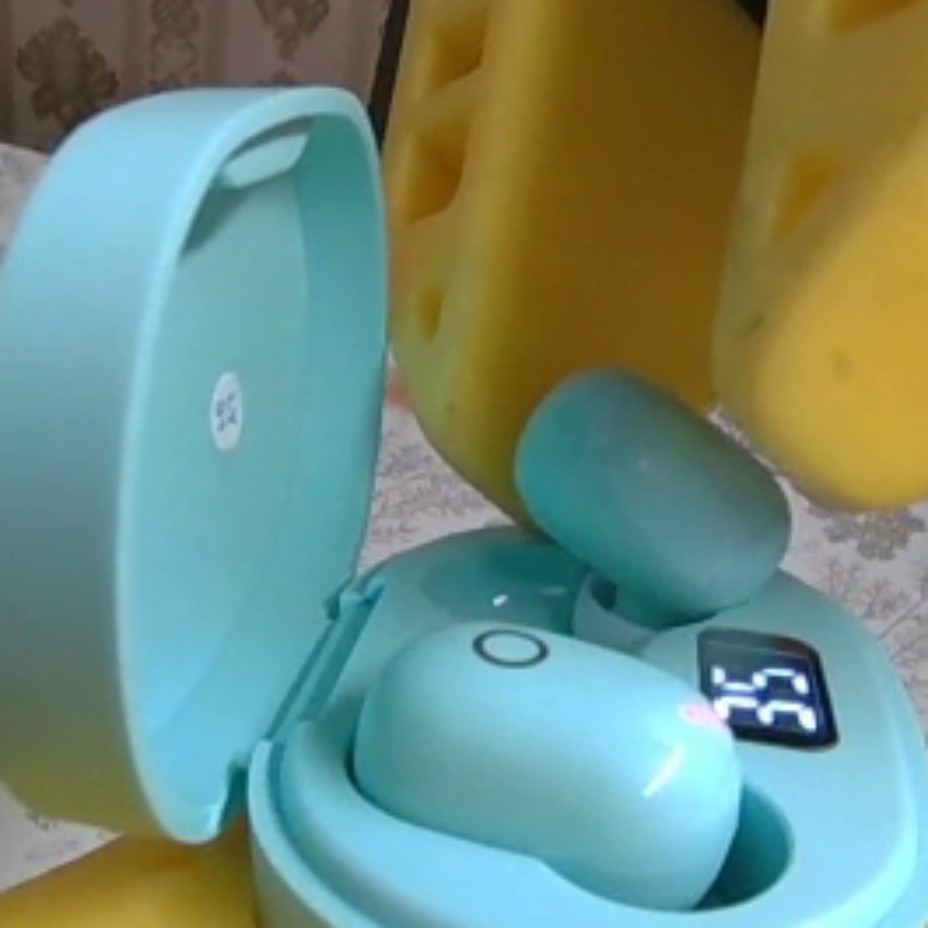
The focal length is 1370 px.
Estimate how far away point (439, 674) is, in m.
0.072
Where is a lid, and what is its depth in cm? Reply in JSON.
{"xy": [197, 520], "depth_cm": 8.3}
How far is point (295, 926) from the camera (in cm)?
6.6
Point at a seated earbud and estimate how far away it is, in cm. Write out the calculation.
Location: (534, 744)
Edges: (375, 682), (737, 823)
Apparent span = sqrt((737 - 375)^2 + (823 - 682)^2) = 388 px
Physical span: about 2.0 cm
Depth = focal length * physical span / apparent span = 1370 * 2.0 / 388 = 7.1 cm
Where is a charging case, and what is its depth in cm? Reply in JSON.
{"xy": [176, 625], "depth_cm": 7.7}
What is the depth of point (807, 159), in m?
0.079
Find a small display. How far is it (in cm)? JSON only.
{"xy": [758, 677], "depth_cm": 8.8}
